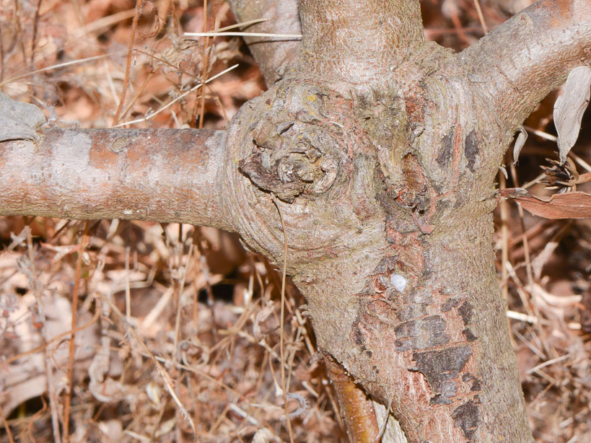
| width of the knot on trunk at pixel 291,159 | 3.7 centimeters |
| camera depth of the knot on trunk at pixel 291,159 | 32.4 centimeters |
